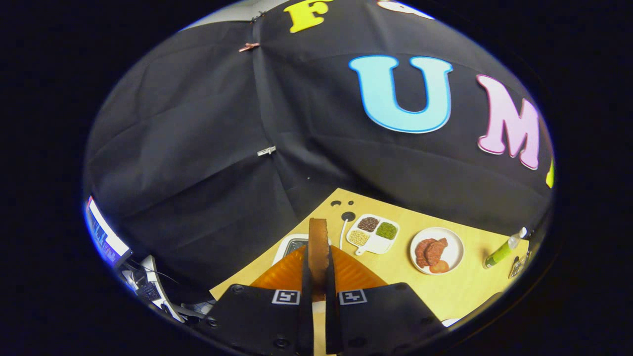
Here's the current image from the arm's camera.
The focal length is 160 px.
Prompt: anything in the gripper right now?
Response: Yes, a flat brown piece that looks like bread.

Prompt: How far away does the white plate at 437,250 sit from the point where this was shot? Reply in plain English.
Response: By my estimate, the white plate at 437,250 is 363 mm from the camera.

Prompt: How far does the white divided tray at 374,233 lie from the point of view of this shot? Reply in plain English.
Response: The photo places the white divided tray at 374,233 at a depth of 503 mm.

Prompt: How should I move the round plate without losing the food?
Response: Keep it level and move slowly.

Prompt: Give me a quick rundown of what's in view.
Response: A light wood table sits in front of a black cloth backdrop with big colorful letters on it. On the table are a divided white dish with different fillings, a round white plate of reddish-brown food, and a green bottle-like item. The gripper is in the foreground, with some electronics off to the left.

